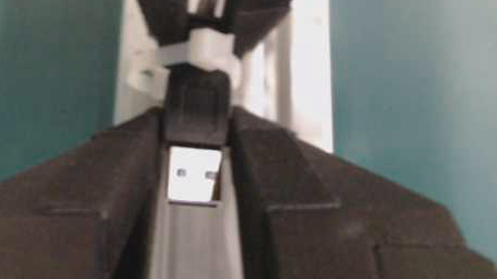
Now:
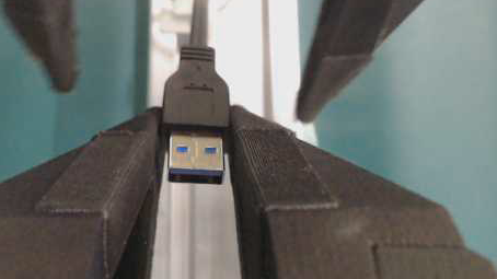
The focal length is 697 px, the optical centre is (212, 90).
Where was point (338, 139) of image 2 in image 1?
hidden
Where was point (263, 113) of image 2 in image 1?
hidden
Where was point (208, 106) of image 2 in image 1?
moved
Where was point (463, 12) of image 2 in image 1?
out of view
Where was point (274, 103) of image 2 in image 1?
hidden
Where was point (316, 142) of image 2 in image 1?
out of view
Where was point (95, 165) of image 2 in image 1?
on the gripper
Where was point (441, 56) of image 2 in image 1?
out of view
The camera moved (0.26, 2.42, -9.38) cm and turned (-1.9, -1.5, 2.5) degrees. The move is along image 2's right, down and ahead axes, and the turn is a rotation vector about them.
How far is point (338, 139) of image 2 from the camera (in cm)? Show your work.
Match in image 1: hidden, so can't triangulate
Estimated depth ≈ 29.2 cm
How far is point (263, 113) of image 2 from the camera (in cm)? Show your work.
Match in image 1: hidden, so can't triangulate
Estimated depth ≈ 28.1 cm
